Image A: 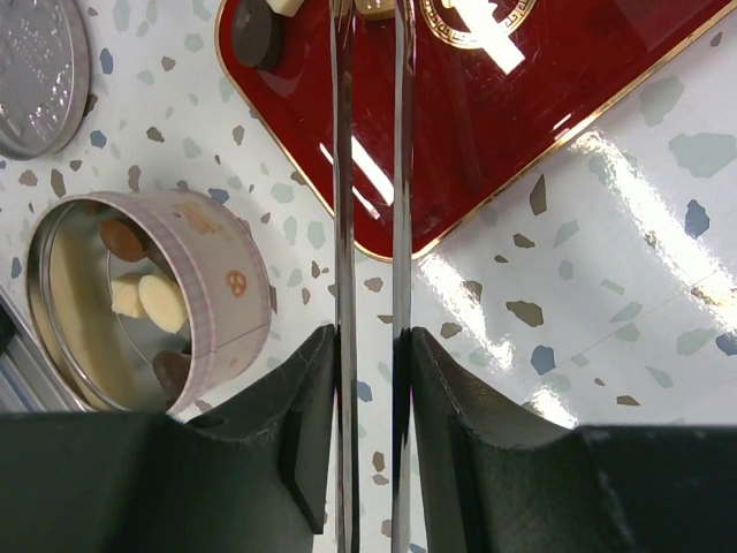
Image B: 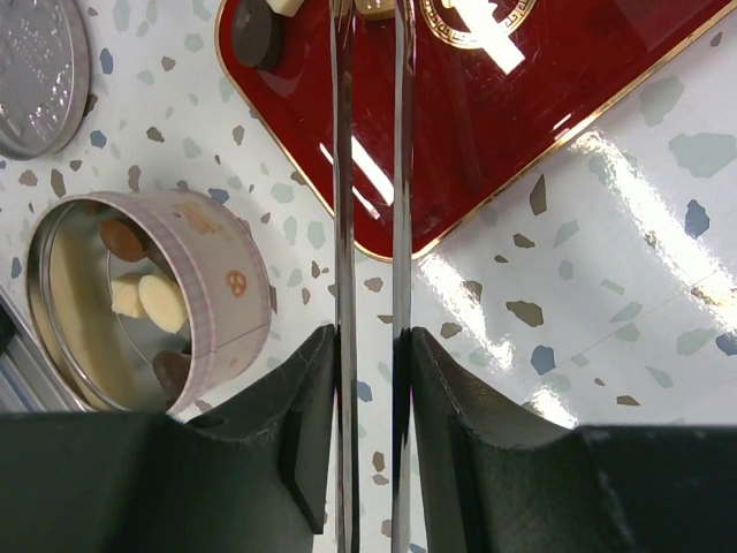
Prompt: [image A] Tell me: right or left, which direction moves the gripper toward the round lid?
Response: Left

